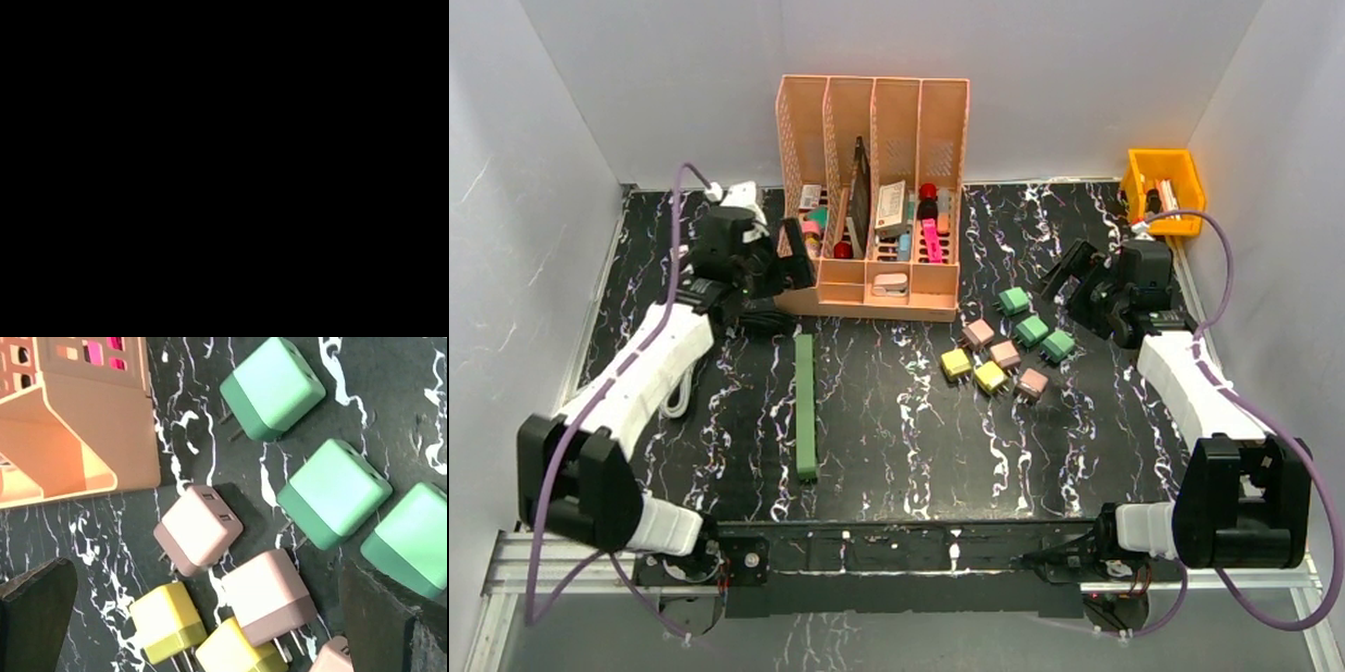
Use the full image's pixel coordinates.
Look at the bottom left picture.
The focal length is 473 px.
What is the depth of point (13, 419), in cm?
33.0
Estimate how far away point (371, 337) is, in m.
0.247
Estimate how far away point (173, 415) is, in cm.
32.8
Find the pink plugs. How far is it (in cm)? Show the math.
Position in the image: (271, 595)
Edges: (249, 560), (285, 632)
Size in pixels = √((285 - 249)² + (632 - 560)²) = 80 px
Real size ≈ 4.5 cm
Distance = focal length · real size / size in pixels = 473 · 4.5 / 80 = 26.6 cm
